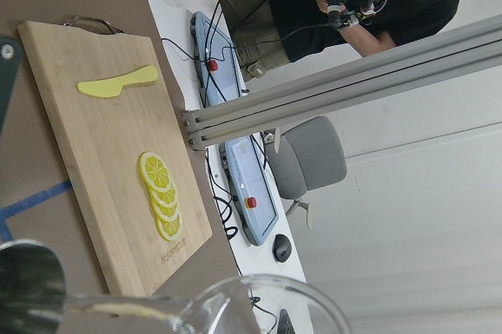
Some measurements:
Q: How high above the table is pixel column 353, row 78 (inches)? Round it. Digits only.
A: 11
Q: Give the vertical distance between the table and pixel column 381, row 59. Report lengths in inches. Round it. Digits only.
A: 13
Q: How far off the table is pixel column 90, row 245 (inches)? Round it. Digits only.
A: 0
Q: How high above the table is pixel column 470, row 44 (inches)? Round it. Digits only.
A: 17
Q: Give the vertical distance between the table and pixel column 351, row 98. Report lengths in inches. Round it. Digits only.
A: 11
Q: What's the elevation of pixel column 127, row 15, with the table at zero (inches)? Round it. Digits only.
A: 0
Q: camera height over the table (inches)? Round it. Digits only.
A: 13
